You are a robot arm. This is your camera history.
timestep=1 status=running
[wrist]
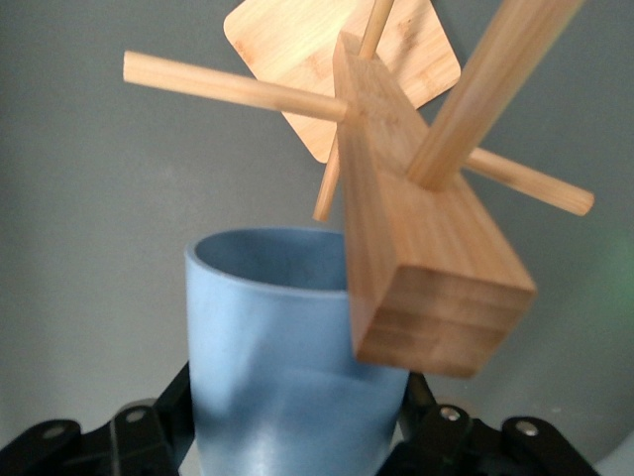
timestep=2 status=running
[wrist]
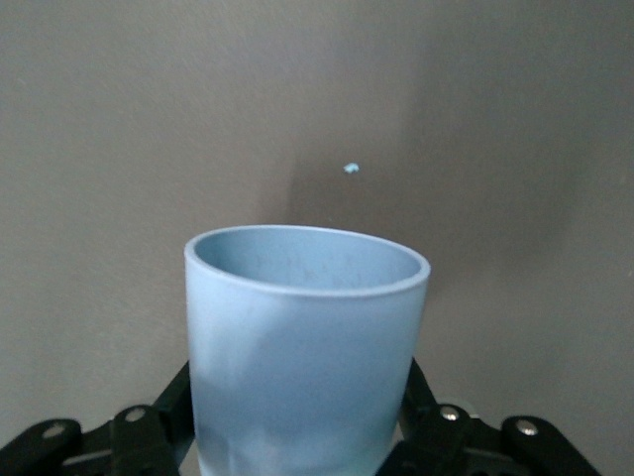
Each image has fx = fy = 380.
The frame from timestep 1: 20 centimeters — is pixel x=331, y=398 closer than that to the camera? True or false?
true

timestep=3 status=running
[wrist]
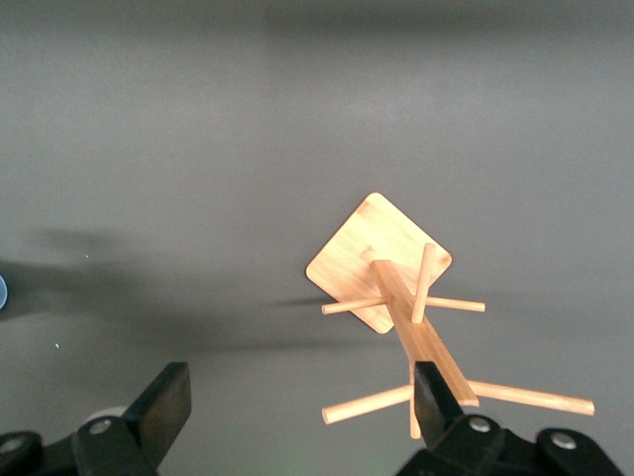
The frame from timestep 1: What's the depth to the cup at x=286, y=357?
The camera is 9.8 centimeters from the cup at x=286, y=357.

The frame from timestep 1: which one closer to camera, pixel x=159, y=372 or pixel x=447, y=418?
It looks like pixel x=447, y=418 is nearer.

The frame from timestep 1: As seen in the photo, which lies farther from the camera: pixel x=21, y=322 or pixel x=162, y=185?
Pixel x=21, y=322 is more distant.

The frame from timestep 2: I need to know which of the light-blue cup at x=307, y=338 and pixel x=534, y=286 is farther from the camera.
Farther: pixel x=534, y=286

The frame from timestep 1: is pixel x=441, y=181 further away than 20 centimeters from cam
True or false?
false

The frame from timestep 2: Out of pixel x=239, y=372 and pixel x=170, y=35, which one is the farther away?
Pixel x=170, y=35 lies farther out.

